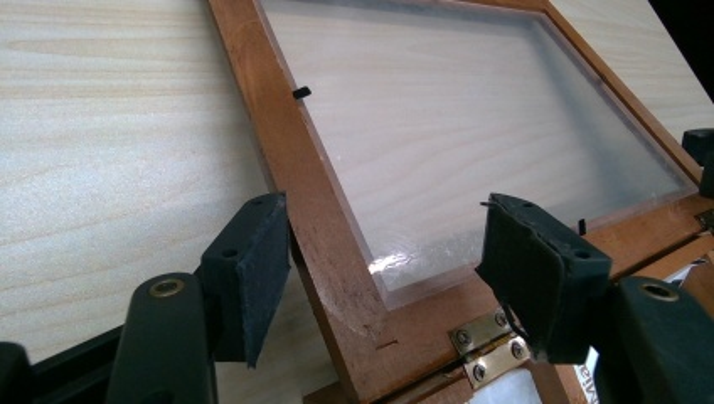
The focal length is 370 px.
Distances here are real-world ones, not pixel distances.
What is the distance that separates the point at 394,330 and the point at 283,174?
0.180 ft

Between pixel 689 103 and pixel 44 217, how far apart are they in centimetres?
52.7

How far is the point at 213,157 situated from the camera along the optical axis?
0.140 metres

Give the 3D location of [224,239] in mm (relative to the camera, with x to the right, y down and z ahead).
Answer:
(-25, 7, 70)

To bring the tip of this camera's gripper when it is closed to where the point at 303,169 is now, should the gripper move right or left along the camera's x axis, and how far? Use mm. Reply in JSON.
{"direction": "left", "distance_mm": 26}

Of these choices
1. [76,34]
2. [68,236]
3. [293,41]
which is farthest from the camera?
[293,41]

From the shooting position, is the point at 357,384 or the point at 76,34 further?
the point at 76,34

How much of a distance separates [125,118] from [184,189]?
0.110ft

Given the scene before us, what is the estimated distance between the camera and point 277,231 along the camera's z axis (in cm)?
8.3

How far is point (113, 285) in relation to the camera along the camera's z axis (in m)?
0.112

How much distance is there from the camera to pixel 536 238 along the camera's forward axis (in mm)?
76

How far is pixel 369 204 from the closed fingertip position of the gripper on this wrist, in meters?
0.050

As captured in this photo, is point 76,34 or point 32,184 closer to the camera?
point 32,184

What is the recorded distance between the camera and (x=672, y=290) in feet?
0.209

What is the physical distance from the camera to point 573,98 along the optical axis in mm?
278

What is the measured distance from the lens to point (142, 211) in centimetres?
12.3

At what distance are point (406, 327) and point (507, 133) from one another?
6.63 inches

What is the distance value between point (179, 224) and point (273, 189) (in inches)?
1.65

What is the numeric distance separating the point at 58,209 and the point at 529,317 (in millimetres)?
137

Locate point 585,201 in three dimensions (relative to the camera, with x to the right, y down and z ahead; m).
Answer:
(0.148, -0.001, 0.236)

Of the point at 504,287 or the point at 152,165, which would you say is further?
the point at 152,165

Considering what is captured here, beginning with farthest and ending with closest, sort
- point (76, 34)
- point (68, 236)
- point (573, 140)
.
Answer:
point (573, 140), point (76, 34), point (68, 236)

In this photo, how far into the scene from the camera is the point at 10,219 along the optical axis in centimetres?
10.7

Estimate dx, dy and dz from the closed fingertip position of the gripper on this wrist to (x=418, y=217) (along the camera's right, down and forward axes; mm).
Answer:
(19, 0, 58)

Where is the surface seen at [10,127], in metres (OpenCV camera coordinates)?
(-0.110, -0.024, 0.116)

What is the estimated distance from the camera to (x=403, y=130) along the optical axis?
18.7cm

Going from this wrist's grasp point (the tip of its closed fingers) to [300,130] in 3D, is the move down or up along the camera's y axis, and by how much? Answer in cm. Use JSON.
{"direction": "up", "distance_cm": 3.1}
